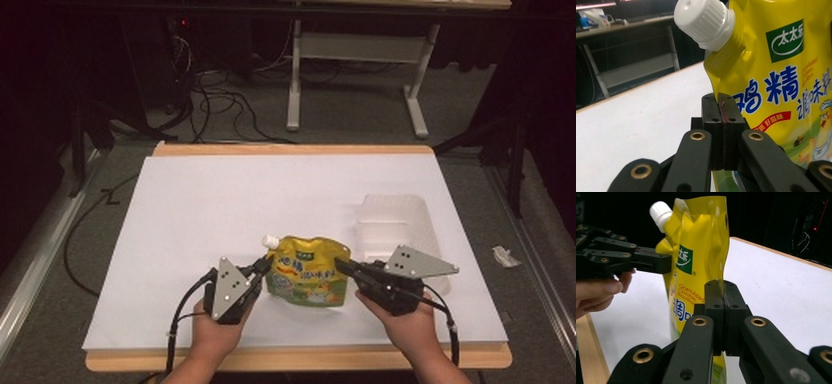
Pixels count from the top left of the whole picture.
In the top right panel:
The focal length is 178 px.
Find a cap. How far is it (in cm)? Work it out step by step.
Position in the image: (703, 22)
Edges: (677, 26), (734, 26)
Apparent span = 734 - 677 = 57 px
Actual span ≈ 2.8 cm
Distance = focal length * actual span / apparent span = 178 * 2.8 / 57 = 8.7 cm
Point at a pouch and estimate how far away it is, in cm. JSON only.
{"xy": [787, 82], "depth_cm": 10.9}
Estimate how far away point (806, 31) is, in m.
0.114
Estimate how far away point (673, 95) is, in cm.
42.6
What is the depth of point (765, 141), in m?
0.064
